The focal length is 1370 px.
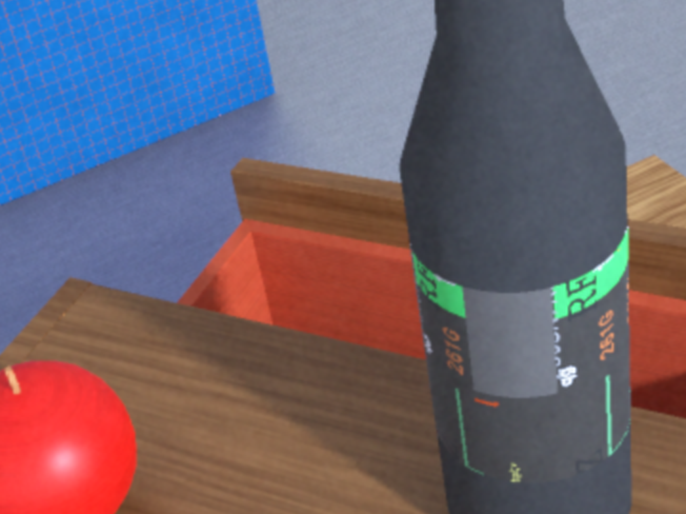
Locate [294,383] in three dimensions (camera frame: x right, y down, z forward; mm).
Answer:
(-19, 48, 521)

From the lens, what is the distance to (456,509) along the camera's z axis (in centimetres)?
44.6

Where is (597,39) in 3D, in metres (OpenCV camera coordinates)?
(0.475, -0.410, 2.656)

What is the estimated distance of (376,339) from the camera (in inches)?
26.89

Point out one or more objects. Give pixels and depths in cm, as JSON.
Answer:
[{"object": "bottle", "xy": [517, 216], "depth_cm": 35.3}]

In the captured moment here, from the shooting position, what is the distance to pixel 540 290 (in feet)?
1.206

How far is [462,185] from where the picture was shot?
1.164 ft

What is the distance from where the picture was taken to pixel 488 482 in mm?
421

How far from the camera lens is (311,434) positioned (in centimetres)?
49.8

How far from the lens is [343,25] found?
9.342ft

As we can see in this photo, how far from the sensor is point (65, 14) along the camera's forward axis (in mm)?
2385
